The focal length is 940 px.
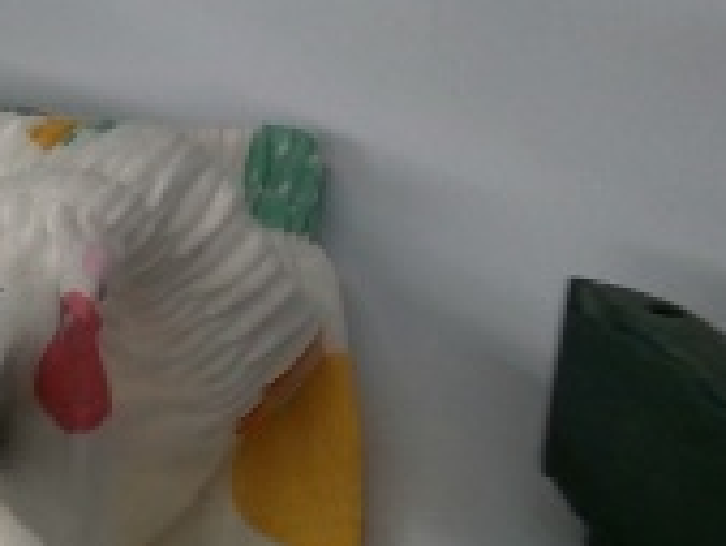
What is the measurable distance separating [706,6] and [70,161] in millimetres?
94

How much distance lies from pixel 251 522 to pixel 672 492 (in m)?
0.06

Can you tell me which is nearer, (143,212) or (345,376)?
(143,212)

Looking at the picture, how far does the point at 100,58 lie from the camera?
0.552ft

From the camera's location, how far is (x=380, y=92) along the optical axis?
151mm

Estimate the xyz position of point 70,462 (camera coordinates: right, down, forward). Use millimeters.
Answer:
(-26, 17, 82)

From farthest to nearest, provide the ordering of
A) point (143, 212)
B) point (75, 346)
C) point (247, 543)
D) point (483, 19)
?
point (483, 19) > point (247, 543) > point (143, 212) > point (75, 346)

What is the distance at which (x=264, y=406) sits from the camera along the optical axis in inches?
5.00

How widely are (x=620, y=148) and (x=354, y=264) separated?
0.131 ft

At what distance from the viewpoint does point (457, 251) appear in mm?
139

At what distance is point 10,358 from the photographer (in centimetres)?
8.3

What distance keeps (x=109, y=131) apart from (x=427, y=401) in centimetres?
5.8

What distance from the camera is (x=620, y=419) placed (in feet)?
0.29

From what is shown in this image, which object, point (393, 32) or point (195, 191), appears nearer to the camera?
point (195, 191)

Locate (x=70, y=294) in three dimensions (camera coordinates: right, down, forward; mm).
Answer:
(-27, 2, 84)

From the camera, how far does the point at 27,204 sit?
9.0 cm

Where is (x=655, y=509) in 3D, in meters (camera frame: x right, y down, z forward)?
(0.023, 0.020, 0.083)

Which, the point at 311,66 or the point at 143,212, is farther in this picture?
the point at 311,66

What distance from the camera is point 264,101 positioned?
0.511ft

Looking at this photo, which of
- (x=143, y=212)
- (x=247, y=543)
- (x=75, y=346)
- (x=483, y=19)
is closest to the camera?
(x=75, y=346)

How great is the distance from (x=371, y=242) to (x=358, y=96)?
25 millimetres

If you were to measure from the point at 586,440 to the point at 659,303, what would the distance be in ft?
0.05

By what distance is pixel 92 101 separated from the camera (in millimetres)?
166
